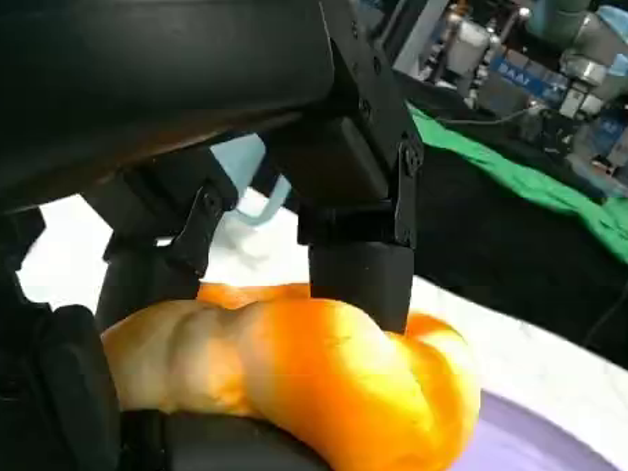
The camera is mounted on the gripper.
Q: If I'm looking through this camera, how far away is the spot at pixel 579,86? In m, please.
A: 1.07 m
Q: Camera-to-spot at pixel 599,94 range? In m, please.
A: 1.09 m
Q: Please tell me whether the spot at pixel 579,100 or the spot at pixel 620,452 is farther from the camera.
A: the spot at pixel 579,100
